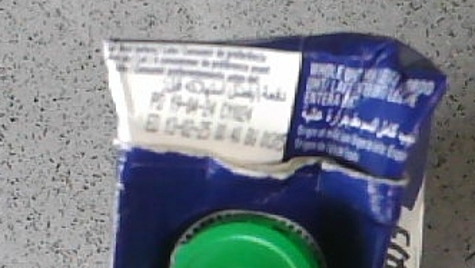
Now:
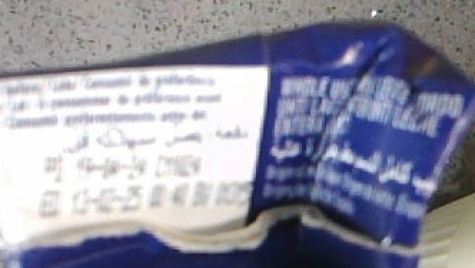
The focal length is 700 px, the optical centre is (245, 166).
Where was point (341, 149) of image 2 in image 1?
moved
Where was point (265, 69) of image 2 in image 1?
moved
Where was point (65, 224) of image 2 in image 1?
moved
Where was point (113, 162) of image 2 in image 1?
moved
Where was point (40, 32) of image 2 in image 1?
out of view
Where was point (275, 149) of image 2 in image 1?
moved
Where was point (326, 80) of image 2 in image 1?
moved
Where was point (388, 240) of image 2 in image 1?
moved
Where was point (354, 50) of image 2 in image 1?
moved
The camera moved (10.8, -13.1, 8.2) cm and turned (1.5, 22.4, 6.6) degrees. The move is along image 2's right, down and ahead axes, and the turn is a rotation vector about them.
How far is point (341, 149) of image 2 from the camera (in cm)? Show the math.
Match in image 1: it moved, so can't triangulate
Estimated depth ≈ 8.5 cm
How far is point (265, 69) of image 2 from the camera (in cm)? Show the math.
Match in image 1: it moved, so can't triangulate
Estimated depth ≈ 7.9 cm
